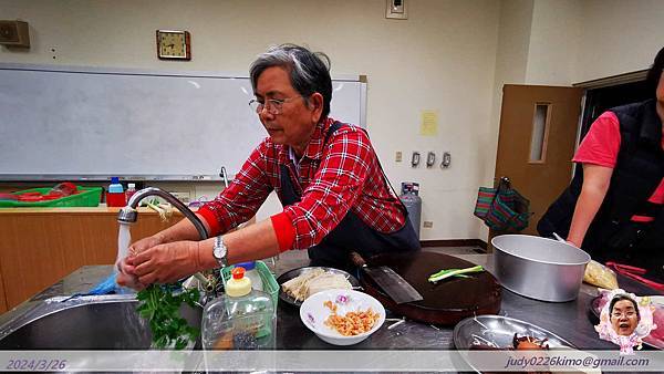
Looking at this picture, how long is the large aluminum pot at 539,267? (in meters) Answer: 0.213 m.
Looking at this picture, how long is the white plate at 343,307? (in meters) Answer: 0.172 m.
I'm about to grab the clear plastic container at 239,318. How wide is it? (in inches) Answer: It's about 5.6 in across.
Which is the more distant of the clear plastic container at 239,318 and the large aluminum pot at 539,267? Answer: The large aluminum pot, I'd say.
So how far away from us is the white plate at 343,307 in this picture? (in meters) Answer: Looks like 0.772 m.
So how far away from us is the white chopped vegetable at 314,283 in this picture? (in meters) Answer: Maybe 0.831 m.
